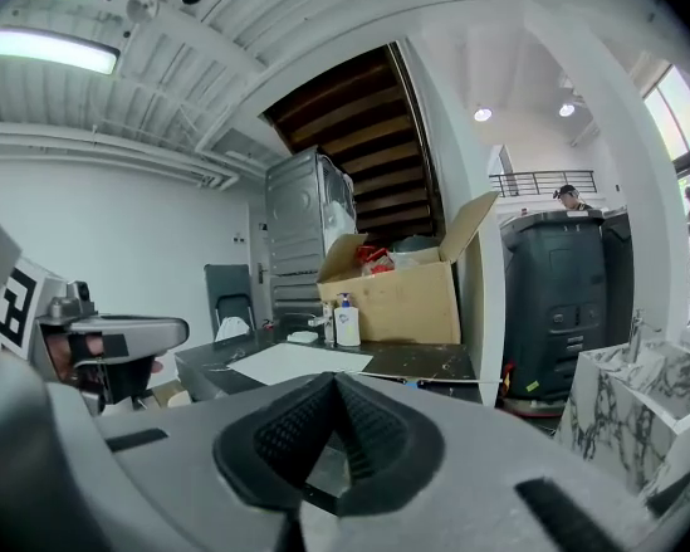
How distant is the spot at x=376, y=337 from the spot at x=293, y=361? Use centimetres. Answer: 32 cm
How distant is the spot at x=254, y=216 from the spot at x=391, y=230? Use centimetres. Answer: 212 cm
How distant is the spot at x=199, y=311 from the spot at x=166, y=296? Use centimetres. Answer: 42 cm
